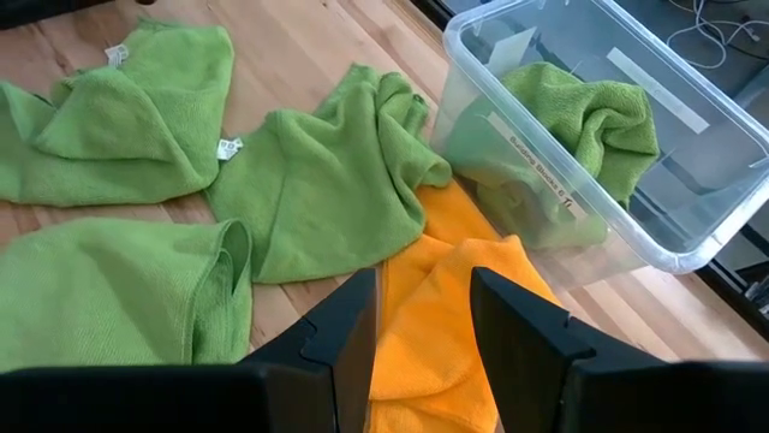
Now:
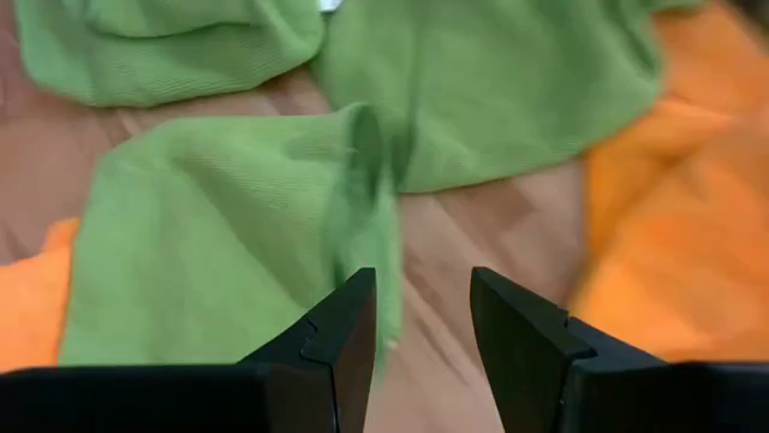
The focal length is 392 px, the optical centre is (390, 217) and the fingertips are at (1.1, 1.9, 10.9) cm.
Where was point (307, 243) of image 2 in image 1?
[177, 310]
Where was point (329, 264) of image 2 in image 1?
[191, 327]
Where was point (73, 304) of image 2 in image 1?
out of view
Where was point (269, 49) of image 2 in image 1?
[174, 179]
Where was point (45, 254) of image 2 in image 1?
out of view
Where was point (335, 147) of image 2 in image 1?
[211, 246]
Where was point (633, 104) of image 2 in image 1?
[409, 234]
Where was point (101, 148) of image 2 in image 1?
[9, 234]
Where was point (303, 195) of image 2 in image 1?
[180, 277]
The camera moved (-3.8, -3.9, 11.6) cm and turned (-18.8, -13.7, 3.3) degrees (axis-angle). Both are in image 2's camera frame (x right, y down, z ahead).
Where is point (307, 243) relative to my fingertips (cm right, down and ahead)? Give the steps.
Match in image 1: (177, 310)
Lens distortion: small
With the camera's turn undone = (177, 310) rotated by (18.8, 13.7, -3.3) degrees = (292, 185)
Shift in y = 185 − 243 = -58 px
Pixels from centre = 185 − 217 = -32 px
Depth = (focal length × move down − pixels from centre × move ahead) / shift = (392 × (-3.9) − (-32) × 11.6) / (-58) = (-1528.8 − (-371.2)) / (-58) = -1157.6 / (-58) = 20.0 cm
Right of the camera = (x − centre x) × depth / focal length = (307 − 390) × 20.0 / 392 = -4.2 cm
Down from the camera = (y − centre y) × depth / focal length = (243 − 217) × 20.0 / 392 = 1.3 cm
From the fingertips = (right, down, depth) − fingertips = (-4.2, 1.3, 20.0) − (1.1, 1.9, 10.9) = (-5.3, -0.6, 9.1) cm
Between the fingers? no
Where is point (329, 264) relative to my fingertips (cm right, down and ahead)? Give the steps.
Match in image 1: (191, 327)
Lens distortion: small
With the camera's turn undone = (191, 327) rotated by (18.8, 13.7, -3.3) degrees = (306, 199)
Shift in y = 199 − 264 = -65 px
Pixels from centre = 199 − 217 = -18 px
Depth = (focal length × move down − pixels from centre × move ahead) / shift = (392 × (-3.9) − (-18) × 11.6) / (-65) = (-1528.8 − (-208.8)) / (-65) = -1320 / (-65) = 20.3 cm
Right of the camera = (x − centre x) × depth / focal length = (329 − 390) × 20.3 / 392 = -3.2 cm
Down from the camera = (y − centre y) × depth / focal length = (264 − 217) × 20.3 / 392 = 2.4 cm
From the fingertips = (right, down, depth) − fingertips = (-3.2, 2.4, 20.3) − (1.1, 1.9, 10.9) = (-4.3, 0.5, 9.4) cm
Between the fingers? no
